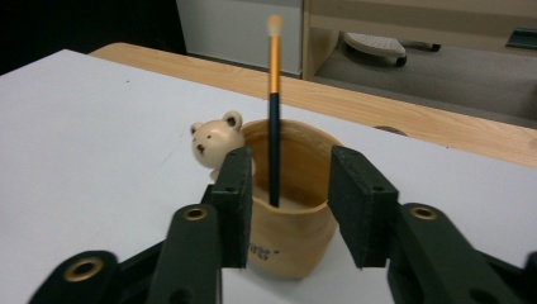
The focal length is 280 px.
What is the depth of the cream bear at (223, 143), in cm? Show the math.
Actual span ≈ 2.6 cm
Opposite edges: (193, 154), (244, 137)
Span in pixels = √((244 - 193)² + (154 - 137)²) = 54 px
Distance = focal length × actual span / span in pixels = 280 × 2.6 / 54 = 13.5 cm
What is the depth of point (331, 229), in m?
0.153
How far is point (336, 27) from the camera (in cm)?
128.6
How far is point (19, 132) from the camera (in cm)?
31.3
